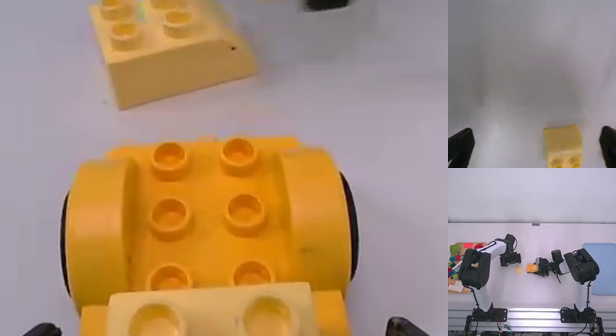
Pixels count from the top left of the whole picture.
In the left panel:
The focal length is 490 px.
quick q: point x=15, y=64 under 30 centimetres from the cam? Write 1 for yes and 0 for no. 1
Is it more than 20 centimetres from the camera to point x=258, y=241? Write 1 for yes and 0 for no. 0
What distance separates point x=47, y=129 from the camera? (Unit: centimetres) Approximately 15.3 centimetres.
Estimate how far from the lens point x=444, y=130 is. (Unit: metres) Approximately 0.149 metres.
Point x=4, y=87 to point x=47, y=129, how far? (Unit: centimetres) The distance is about 2.8 centimetres.
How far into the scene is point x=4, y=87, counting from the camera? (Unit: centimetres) Maybe 16.6 centimetres.
